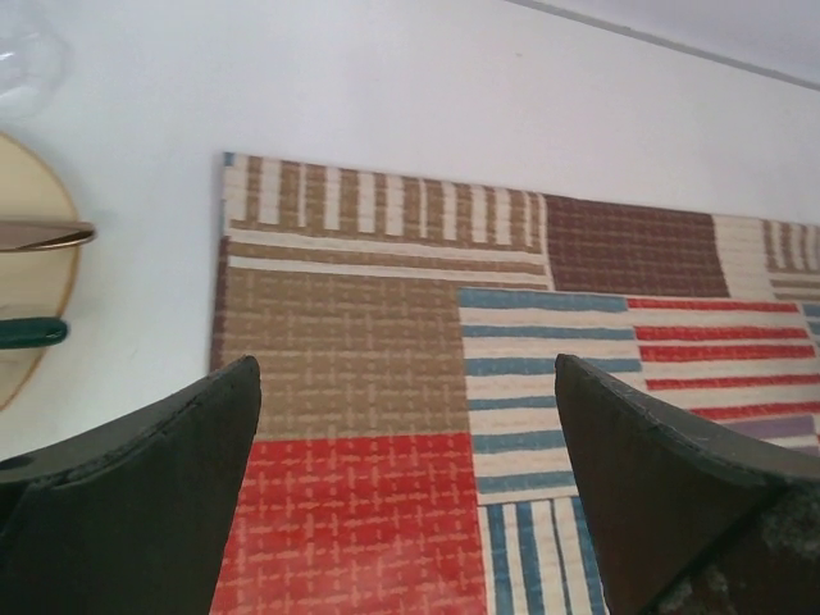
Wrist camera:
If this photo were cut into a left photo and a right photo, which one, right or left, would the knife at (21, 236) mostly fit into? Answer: left
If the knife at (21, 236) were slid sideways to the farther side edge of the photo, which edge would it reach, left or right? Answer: right
